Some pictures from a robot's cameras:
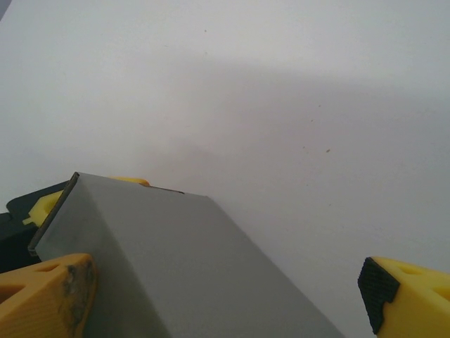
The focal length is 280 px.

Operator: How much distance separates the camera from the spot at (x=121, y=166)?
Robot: 24.3 centimeters.
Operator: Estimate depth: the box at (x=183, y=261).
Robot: 10.7 centimeters.
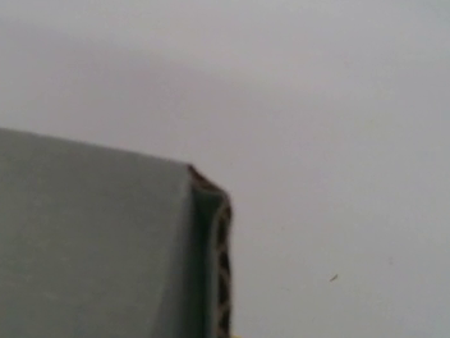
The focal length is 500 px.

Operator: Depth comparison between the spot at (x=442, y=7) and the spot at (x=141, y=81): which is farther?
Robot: The spot at (x=442, y=7).
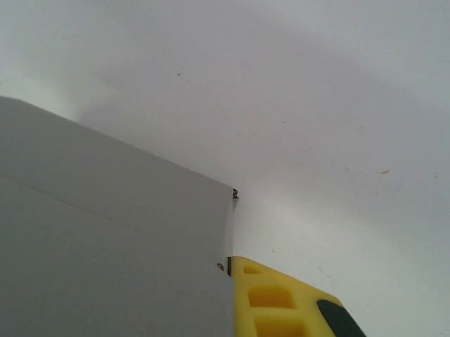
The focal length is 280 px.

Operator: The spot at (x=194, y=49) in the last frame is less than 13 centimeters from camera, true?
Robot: Nope.
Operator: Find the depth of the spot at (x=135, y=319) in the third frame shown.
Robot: 5.7 centimeters.
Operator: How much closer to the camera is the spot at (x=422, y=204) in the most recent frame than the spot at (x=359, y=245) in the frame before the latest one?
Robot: 9.1 centimeters.
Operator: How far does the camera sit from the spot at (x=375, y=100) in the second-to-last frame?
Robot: 34.5 centimeters.
